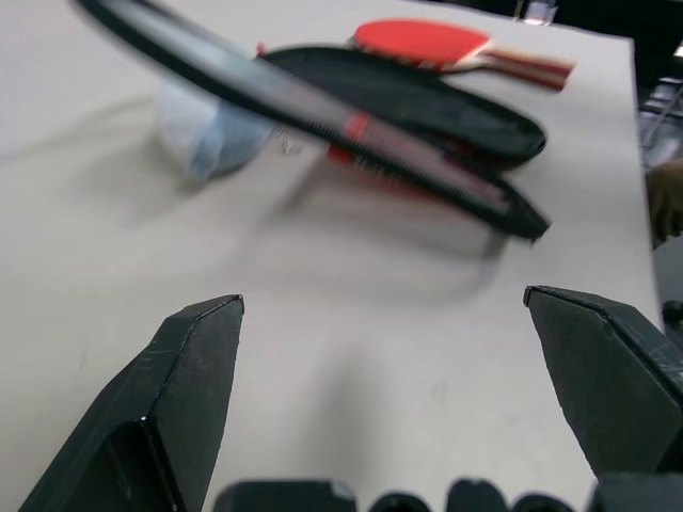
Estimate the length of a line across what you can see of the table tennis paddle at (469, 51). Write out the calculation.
Physical size ≈ 21.9 cm
Edge pixels: (355, 33), (572, 68)
Size in pixels = √((572 − 355)² + (68 − 33)²) = 220 px
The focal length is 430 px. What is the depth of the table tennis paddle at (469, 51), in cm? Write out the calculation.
Depth = focal length × physical size ÷ size in pixels = 430 × 21.9 ÷ 220 = 42.8 cm
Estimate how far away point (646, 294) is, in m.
0.209
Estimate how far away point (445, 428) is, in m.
0.154
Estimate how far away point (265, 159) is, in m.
0.265
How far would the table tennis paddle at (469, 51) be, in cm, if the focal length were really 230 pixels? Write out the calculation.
Depth = focal length × physical size ÷ size in pixels = 230 × 21.9 ÷ 220 = 22.9 cm
